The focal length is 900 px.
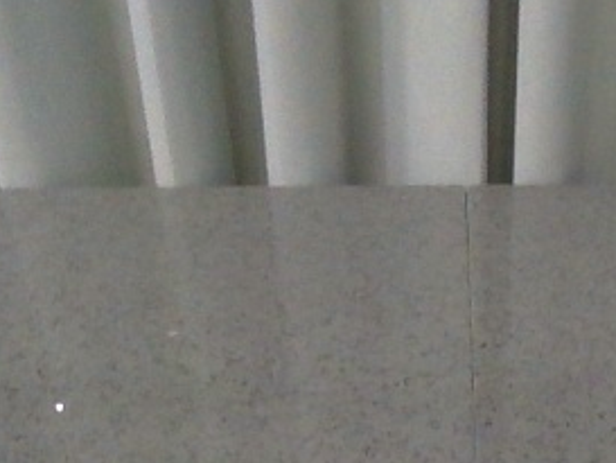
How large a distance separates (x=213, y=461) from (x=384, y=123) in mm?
353

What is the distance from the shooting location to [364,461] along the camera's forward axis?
372mm

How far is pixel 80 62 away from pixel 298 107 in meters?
0.159

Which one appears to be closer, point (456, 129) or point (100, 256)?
point (100, 256)

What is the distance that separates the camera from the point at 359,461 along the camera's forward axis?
372mm

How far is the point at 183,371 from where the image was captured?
0.443m

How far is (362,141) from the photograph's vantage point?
2.230 feet

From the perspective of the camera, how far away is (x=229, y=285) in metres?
0.519

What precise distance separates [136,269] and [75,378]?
0.364ft

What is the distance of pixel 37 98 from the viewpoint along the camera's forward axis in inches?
26.28

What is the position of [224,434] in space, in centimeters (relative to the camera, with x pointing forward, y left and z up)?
(39.7, 3.7, -9.0)

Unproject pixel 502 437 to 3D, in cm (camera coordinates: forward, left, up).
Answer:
(38.0, -8.4, -8.9)

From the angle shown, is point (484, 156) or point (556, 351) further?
point (484, 156)

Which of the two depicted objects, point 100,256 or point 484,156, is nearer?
point 100,256

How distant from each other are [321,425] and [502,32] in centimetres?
34.1

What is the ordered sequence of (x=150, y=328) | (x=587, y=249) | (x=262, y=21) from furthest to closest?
(x=262, y=21), (x=587, y=249), (x=150, y=328)

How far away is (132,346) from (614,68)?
0.380m

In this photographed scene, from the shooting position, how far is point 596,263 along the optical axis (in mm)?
518

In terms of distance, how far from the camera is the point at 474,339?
1.479 ft

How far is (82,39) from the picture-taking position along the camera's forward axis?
665 mm

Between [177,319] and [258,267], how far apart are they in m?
0.068

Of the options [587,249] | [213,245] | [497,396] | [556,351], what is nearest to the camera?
[497,396]

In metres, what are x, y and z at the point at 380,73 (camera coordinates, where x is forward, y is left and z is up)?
(0.654, -0.053, 0.112)
